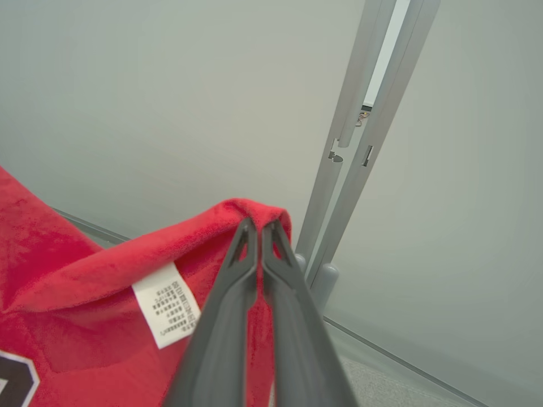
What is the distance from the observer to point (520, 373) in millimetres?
577

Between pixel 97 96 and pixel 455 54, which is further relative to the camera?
pixel 97 96

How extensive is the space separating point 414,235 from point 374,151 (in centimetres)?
17.0

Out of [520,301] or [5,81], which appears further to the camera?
[5,81]

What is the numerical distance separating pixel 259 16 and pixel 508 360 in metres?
0.786

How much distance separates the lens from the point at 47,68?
1.773 feet

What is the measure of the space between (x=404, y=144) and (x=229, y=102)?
286 millimetres

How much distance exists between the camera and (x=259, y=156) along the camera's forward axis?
0.509 meters

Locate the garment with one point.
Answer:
(2, 237)

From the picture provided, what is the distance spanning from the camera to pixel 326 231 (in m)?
0.556

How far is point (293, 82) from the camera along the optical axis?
42.8cm

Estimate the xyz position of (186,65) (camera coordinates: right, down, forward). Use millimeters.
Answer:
(-143, -233, 458)

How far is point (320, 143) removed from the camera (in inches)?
18.35

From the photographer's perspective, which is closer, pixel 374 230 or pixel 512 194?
pixel 512 194

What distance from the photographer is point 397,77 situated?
38.9 cm

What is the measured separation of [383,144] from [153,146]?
0.438 metres

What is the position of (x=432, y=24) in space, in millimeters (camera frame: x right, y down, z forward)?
(198, -220, 347)

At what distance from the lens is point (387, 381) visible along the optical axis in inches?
12.47
